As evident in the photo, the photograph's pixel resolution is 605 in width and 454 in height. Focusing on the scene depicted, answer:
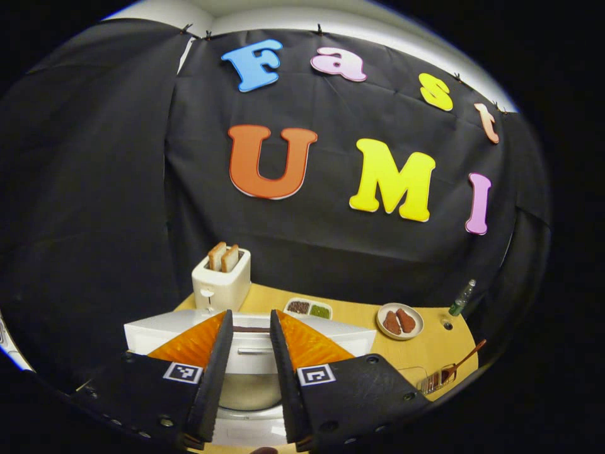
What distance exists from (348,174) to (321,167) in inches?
3.80

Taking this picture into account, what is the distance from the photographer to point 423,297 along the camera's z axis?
0.777m

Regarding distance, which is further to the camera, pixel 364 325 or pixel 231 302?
pixel 364 325

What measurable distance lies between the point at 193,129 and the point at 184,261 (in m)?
0.636

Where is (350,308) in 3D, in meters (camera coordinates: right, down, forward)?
(0.175, 0.312, 0.629)

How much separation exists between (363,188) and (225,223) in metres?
0.515

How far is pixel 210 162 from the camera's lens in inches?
24.91

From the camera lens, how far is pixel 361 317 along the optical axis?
1.914 feet

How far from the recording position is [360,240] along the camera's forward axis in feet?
2.326

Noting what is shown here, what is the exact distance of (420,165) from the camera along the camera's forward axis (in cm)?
62.9

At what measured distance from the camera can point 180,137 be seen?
581 millimetres

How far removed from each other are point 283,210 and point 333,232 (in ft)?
0.633

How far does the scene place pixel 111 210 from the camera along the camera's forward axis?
0.421 m

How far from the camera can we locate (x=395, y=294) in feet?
2.544

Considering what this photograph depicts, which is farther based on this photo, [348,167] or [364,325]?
[348,167]

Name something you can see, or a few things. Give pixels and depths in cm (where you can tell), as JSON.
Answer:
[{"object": "toaster", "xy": [220, 281], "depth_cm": 41.2}, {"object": "white rice cooker", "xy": [252, 354]}]

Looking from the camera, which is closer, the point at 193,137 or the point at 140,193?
the point at 140,193

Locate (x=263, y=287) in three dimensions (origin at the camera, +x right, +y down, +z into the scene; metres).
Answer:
(-0.132, 0.248, 0.680)
